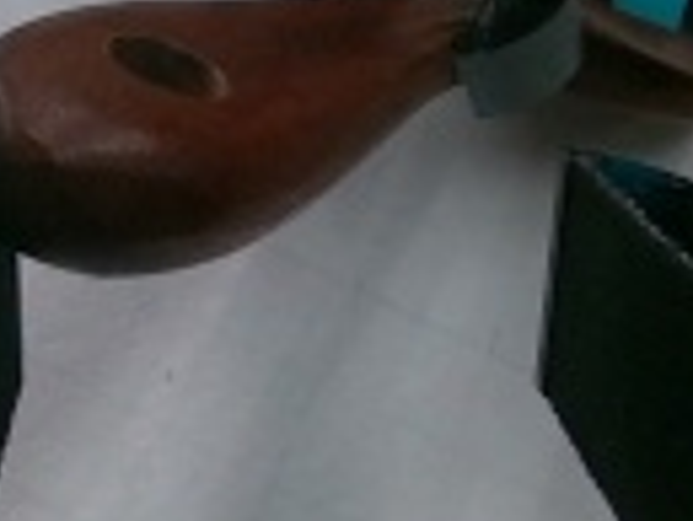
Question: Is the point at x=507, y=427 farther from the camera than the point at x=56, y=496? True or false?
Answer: true

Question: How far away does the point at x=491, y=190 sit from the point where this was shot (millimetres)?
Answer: 223 millimetres

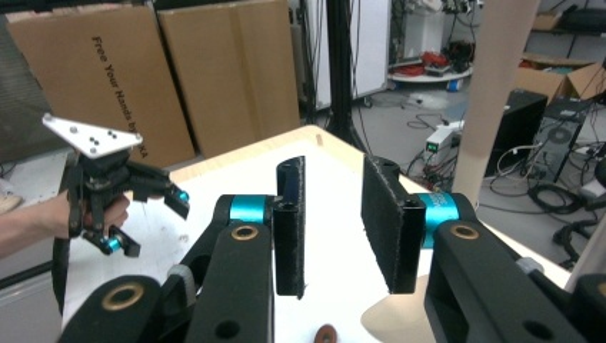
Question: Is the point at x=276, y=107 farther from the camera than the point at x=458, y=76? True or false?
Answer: false

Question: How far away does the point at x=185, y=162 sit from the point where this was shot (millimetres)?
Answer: 2085 millimetres

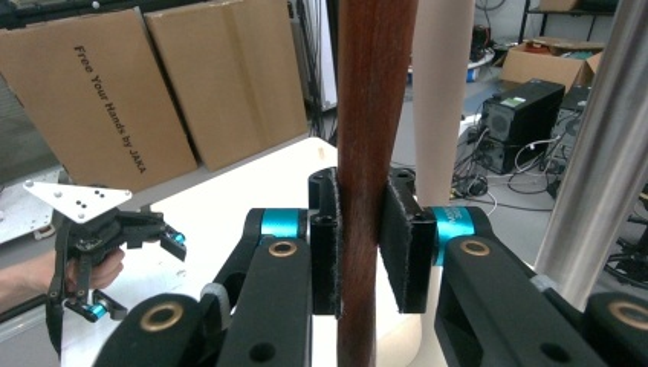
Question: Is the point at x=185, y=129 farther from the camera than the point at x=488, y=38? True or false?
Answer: false

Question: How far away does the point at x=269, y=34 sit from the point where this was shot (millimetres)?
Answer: 1945 millimetres

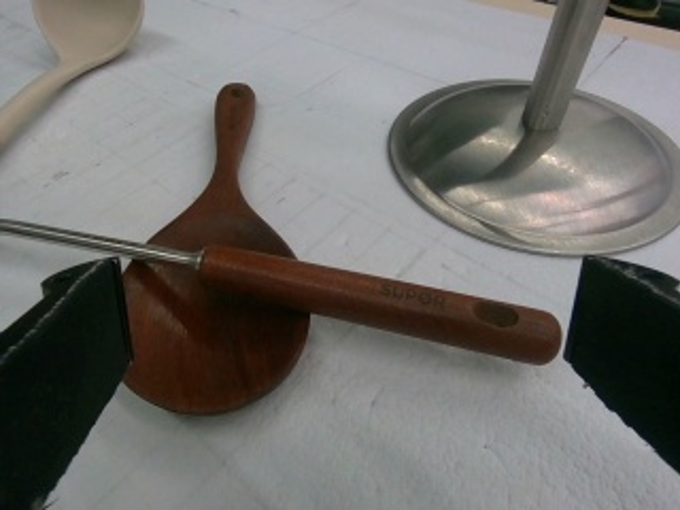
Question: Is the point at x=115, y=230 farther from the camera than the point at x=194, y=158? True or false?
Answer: false

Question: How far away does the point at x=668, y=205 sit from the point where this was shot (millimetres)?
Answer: 224 millimetres

